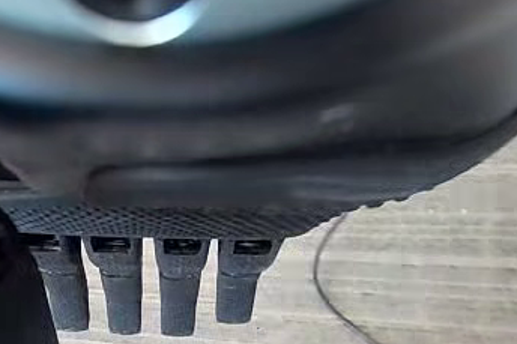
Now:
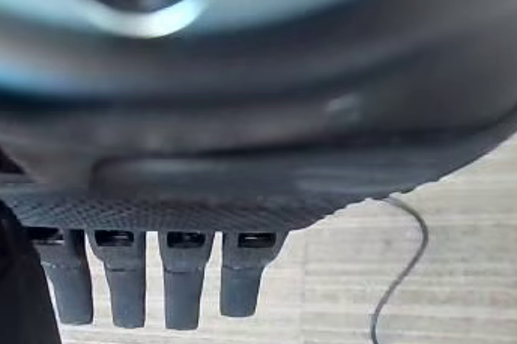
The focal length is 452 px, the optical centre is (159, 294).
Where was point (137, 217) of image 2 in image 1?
on the gripper
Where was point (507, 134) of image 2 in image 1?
on the gripper
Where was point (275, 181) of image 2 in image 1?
on the gripper
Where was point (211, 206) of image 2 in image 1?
on the gripper
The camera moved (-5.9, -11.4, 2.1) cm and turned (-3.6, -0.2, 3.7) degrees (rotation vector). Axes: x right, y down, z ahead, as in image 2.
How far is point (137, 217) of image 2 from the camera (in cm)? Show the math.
Same point in image 1: it moves with the camera, so can't triangulate
Estimated depth ≈ 8.9 cm
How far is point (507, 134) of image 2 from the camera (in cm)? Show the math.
Same point in image 1: it moves with the camera, so can't triangulate
Estimated depth ≈ 6.2 cm
